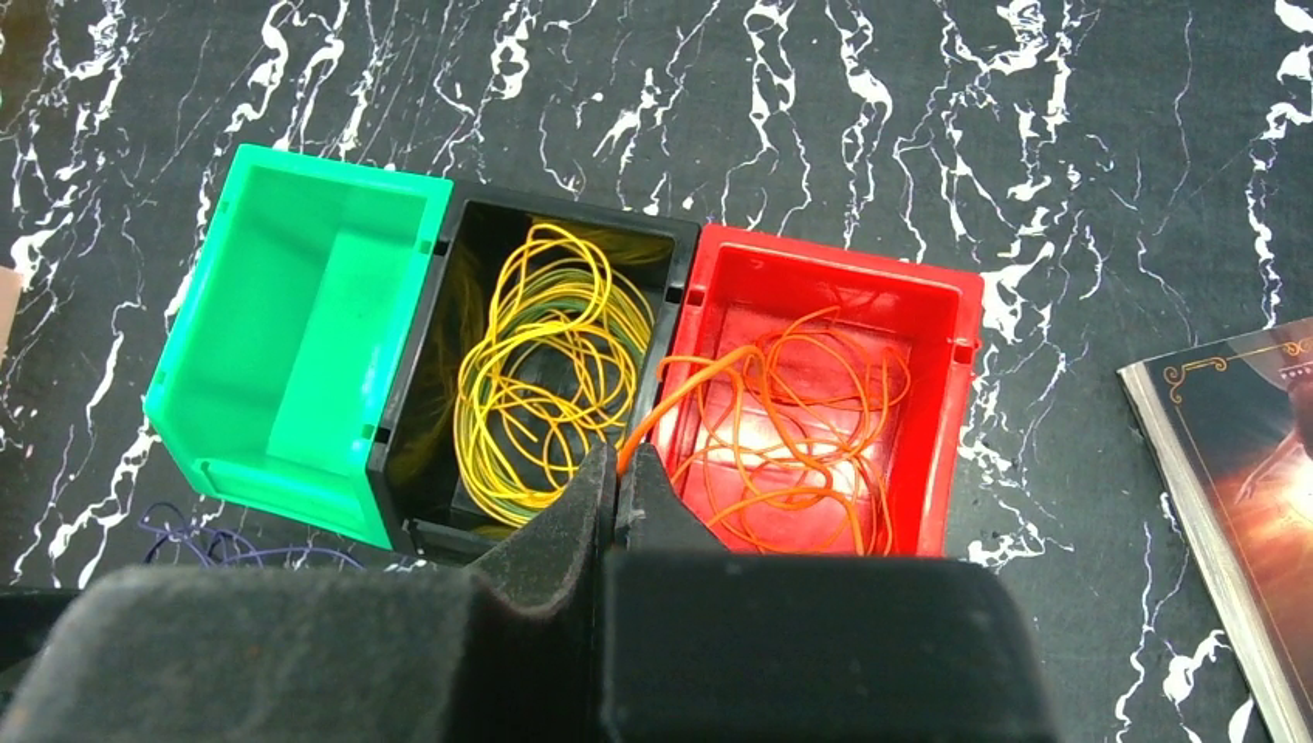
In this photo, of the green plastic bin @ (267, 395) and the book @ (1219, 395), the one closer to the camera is the book.
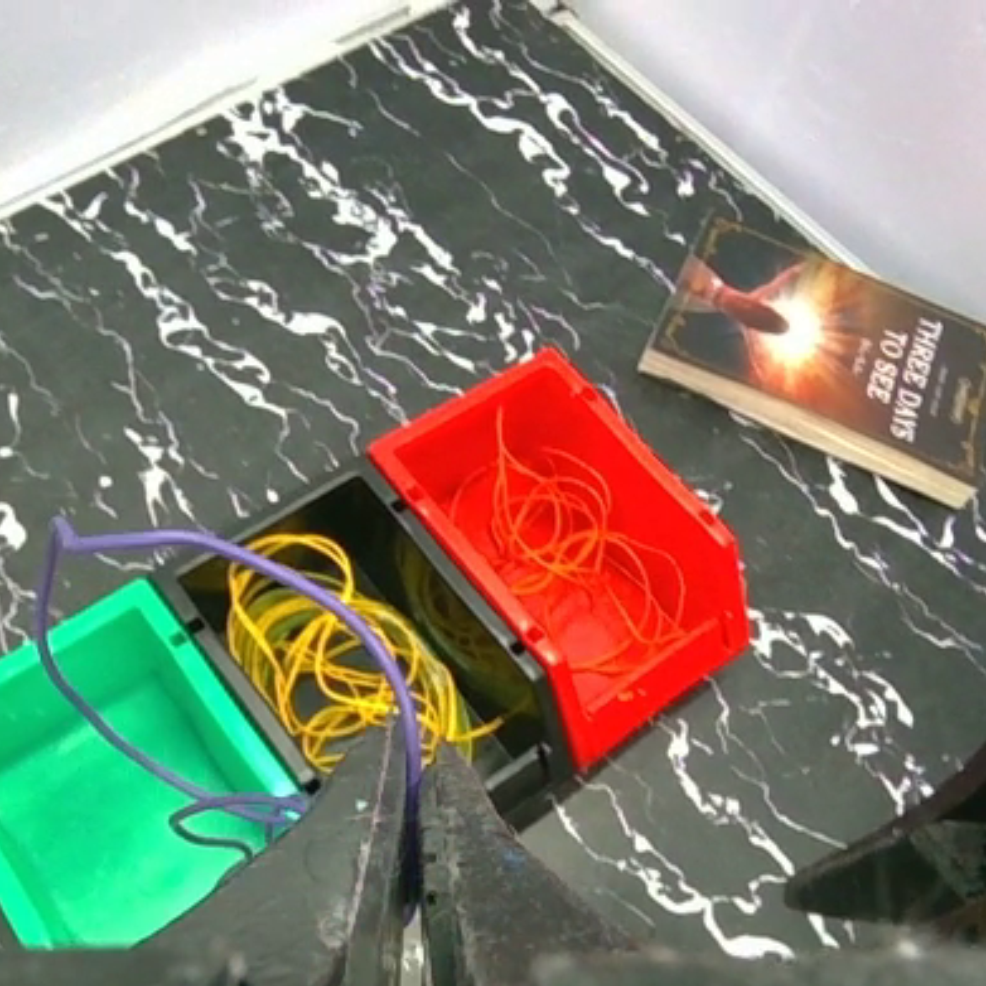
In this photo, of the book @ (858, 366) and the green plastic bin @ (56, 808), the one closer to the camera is the green plastic bin.
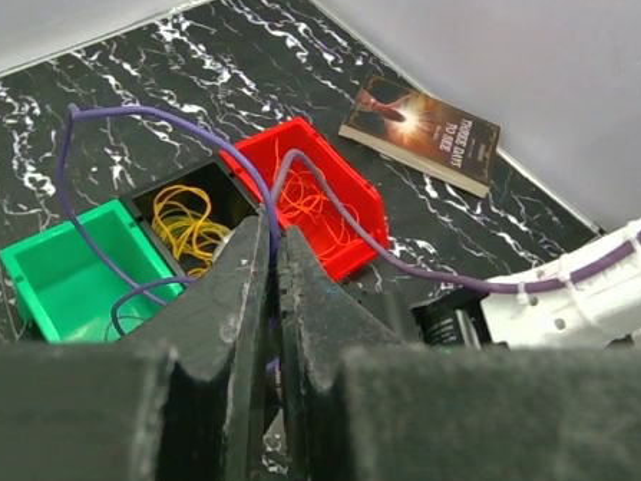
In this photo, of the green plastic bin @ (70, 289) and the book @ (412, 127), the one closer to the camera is the green plastic bin.
